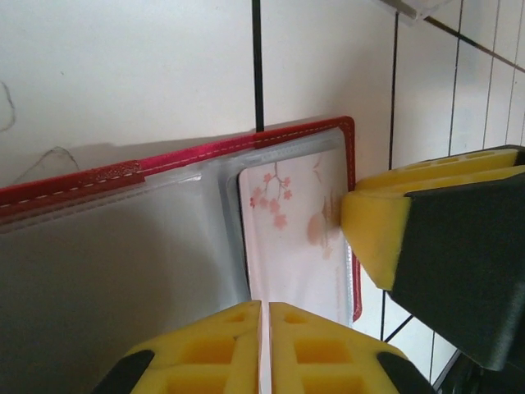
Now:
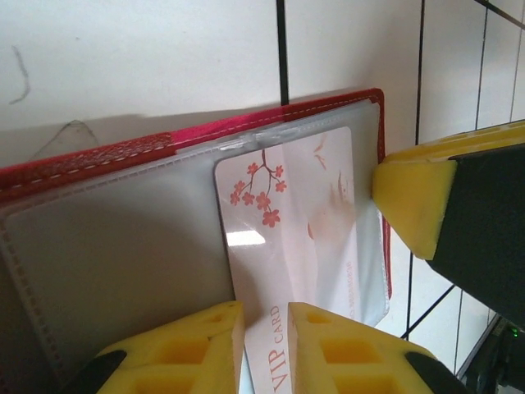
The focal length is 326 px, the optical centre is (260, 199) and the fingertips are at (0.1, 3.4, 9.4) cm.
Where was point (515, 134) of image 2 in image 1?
[467, 169]
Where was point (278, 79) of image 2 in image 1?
[254, 105]
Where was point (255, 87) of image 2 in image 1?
[231, 114]
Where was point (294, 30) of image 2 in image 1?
[270, 62]
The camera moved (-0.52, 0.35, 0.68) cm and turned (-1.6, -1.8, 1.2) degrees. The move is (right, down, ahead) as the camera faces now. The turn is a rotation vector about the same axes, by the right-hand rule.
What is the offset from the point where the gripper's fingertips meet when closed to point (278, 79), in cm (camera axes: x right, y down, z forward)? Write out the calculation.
Same point in image 1: (254, 105)
Lens distortion: small
Without the rotation = (254, 105) rotated by (1.6, 1.8, -1.2) degrees = (262, 95)
Disparity in x = 262 - 278 = -16 px
Pixels from centre = 262 - 260 = 2 px
Depth = (focal length * move right - pixels from centre * move ahead) / disparity = (326 * (-0.52) - 2 * 0.68) / (-16) = (-169.52 - 1.36) / (-16) = -170.88 / (-16) = 10.7 cm
Right of the camera = (x - centre x) * depth / focal length = (278 - 260) * 10.7 / 326 = 0.6 cm
Down from the camera = (y - centre y) * depth / focal length = (79 - 199) * 10.7 / 326 = -3.9 cm
From the fingertips = (right, down, depth) - fingertips = (0.6, -3.9, 10.7) - (0.1, 3.4, 9.4) = (0.5, -7.3, 1.3) cm
Between the fingers? no
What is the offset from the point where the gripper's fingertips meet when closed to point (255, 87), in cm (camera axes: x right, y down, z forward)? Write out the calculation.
Same point in image 1: (231, 114)
Lens distortion: small
Without the rotation = (231, 114) rotated by (1.6, 1.8, -1.2) degrees = (239, 105)
Disparity in y = 105 - 87 = 18 px
Pixels from centre = 105 - 199 = -94 px
Depth = (focal length * move down - pixels from centre * move ahead) / disparity = (326 * 0.35 - (-94) * 0.68) / 18 = (114.1 - (-63.92)) / 18 = 178.02 / 18 = 9.9 cm
Right of the camera = (x - centre x) * depth / focal length = (255 - 260) * 9.9 / 326 = -0.2 cm
Down from the camera = (y - centre y) * depth / focal length = (87 - 199) * 9.9 / 326 = -3.4 cm
From the fingertips = (right, down, depth) - fingertips = (-0.2, -3.4, 9.9) - (0.1, 3.4, 9.4) = (-0.3, -6.8, 0.5) cm
Between the fingers? no
